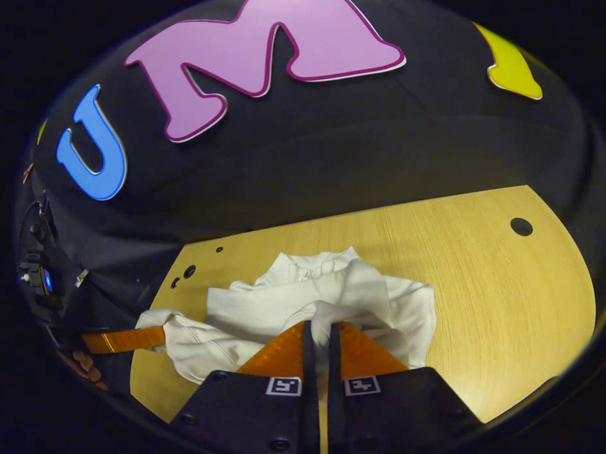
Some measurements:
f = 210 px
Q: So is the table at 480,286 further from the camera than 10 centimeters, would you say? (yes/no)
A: yes
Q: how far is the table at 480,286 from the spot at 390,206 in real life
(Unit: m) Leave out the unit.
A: 0.271
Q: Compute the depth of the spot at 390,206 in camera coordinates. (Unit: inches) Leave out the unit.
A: 16.7
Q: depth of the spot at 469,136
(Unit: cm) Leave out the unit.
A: 23.6
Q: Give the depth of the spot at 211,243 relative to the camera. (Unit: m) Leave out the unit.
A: 0.601
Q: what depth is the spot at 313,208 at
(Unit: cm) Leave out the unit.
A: 44.6
